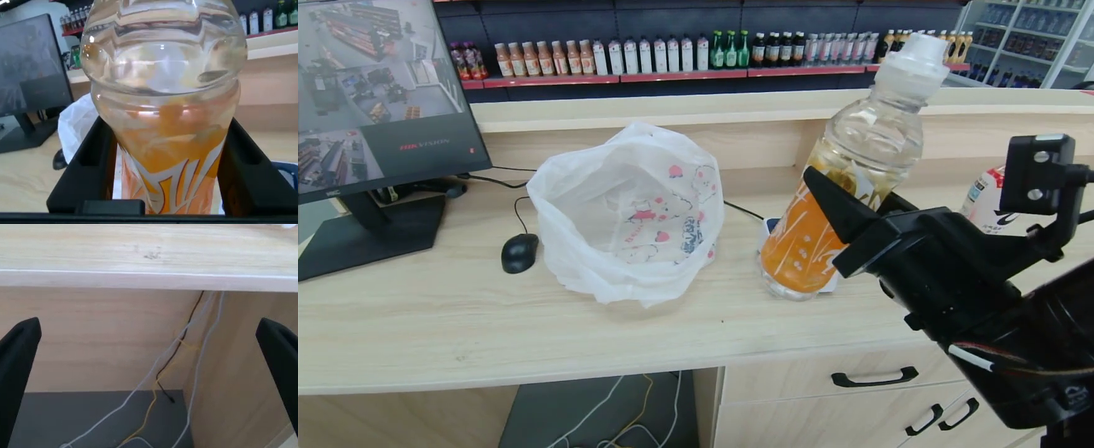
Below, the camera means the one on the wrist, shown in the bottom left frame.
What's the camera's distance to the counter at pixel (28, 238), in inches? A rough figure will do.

12 in.

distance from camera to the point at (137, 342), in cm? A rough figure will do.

104 cm.

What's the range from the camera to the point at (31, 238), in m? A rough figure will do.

0.30 m.

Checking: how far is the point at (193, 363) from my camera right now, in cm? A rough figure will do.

115 cm.

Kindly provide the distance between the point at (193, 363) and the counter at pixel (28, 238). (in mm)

932 mm.

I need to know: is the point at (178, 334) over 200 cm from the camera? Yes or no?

No.

